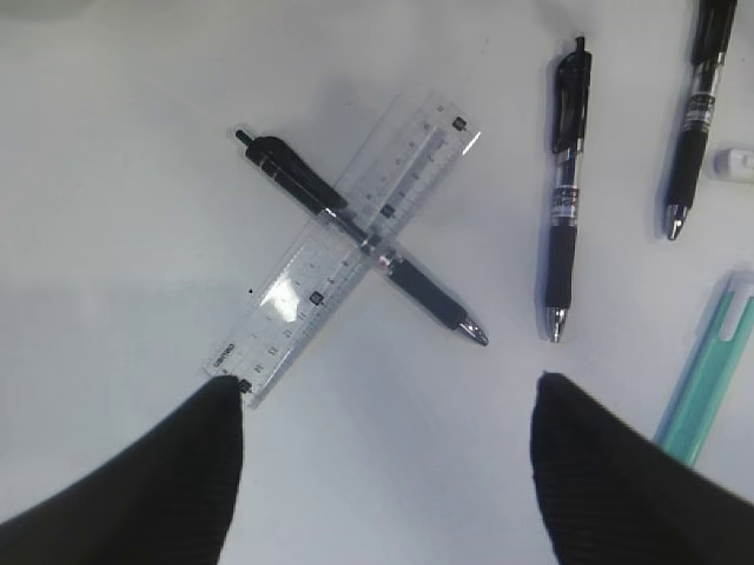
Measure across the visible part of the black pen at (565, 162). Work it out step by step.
True span ≈ 13.7 cm
Edges: (552, 340), (574, 52)
Span in pixels = √((574 − 552)² + (340 − 52)²) = 289 px
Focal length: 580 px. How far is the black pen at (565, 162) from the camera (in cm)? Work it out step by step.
Distance = focal length × true span / span in pixels = 580 × 13.7 / 289 = 27.5 cm
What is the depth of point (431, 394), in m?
0.265
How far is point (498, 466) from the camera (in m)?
0.265
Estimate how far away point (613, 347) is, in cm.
27.6
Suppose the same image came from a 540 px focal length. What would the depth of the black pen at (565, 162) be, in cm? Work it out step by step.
Distance = focal length × true span / span in pixels = 540 × 13.7 / 289 = 25.6 cm
